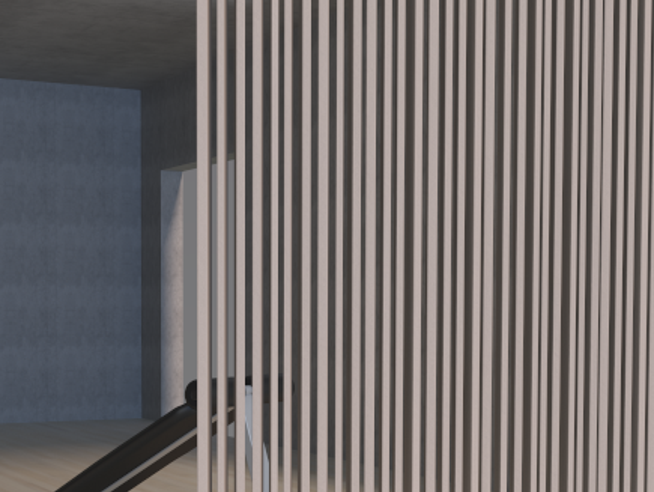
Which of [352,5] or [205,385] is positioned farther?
[352,5]

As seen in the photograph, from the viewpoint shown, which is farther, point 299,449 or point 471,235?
point 471,235

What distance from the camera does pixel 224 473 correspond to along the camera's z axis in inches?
80.6

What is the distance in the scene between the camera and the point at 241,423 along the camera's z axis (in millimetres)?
2061

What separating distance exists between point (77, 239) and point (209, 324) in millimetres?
9179

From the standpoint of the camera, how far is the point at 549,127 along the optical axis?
93.1 inches

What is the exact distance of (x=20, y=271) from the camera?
10810mm

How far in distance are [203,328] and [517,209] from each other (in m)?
0.63

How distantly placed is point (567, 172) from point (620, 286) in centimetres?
23

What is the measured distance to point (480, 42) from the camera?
230 cm

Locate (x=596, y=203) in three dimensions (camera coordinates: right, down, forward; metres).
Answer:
(0.48, -0.07, 2.41)

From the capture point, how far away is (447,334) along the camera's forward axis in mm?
2250

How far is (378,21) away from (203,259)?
19.9 ft

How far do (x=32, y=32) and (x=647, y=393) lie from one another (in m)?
7.24

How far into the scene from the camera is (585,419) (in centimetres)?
242

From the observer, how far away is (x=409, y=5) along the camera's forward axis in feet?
7.49

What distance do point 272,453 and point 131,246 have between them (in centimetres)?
933

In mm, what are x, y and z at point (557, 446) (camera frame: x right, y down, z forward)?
(409, 355, 2354)

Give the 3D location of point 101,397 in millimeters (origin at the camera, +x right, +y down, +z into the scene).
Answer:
(-1892, 1271, 11088)

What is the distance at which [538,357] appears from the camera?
2.36 m

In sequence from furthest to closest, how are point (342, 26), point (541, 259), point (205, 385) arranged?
point (541, 259) > point (342, 26) > point (205, 385)

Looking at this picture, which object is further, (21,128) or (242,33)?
(21,128)

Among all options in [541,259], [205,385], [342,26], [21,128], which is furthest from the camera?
[21,128]
